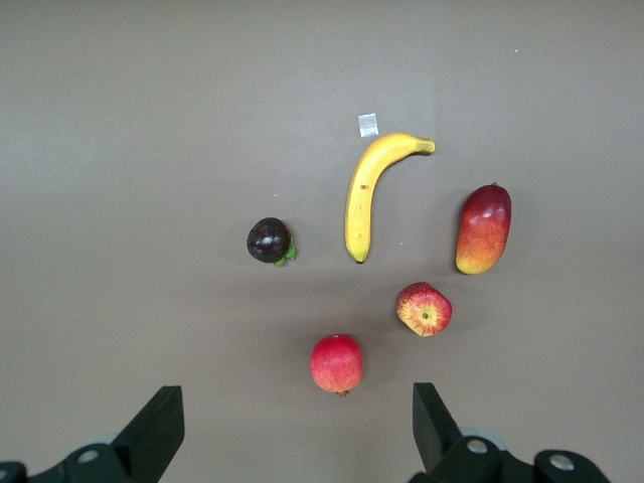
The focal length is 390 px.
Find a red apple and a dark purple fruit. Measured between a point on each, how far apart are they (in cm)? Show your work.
Red apple: pixel (424, 309), depth ≈ 50.6 cm
Dark purple fruit: pixel (269, 242), depth ≈ 51.6 cm
Difference in the image plane ≈ 22.0 cm
Depth difference = 51.6 − 50.6 = 1.0 cm
Straight-line distance = √(difference in the image plane² + depth difference²) = √(22.0² + 1.0²) = 22.0 cm
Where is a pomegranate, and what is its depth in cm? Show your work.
Position in the image: (336, 356)
Edge pixels: (336, 334), (336, 392)
Apparent size = 392 − 334 = 58 px
True size ≈ 7.8 cm
Depth = focal length × true size ÷ apparent size = 390 × 7.8 ÷ 58 = 52.4 cm
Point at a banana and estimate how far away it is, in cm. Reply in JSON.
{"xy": [392, 148], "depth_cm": 49.9}
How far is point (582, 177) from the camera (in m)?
0.523
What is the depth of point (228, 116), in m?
0.551
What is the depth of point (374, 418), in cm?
60.0
